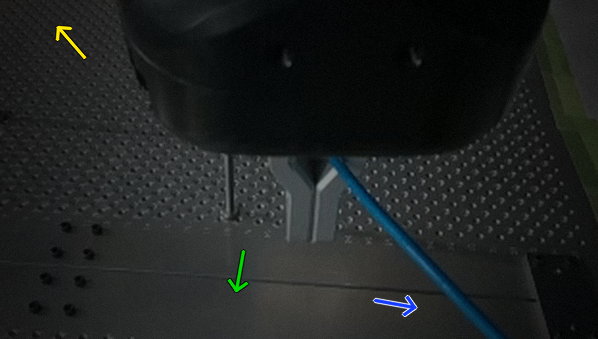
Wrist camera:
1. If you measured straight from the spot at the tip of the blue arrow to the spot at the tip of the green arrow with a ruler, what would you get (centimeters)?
16.2 centimeters
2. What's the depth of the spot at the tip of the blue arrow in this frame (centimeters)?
52.8 centimeters
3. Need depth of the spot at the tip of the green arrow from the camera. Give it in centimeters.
52.6 centimeters
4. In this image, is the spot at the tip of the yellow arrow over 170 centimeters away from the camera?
no
